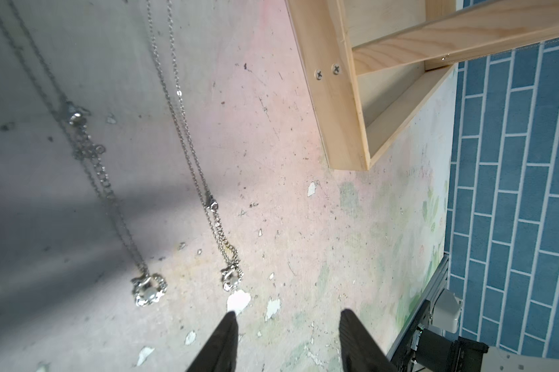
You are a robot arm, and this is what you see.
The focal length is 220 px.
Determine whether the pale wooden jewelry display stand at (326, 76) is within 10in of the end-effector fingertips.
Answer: yep
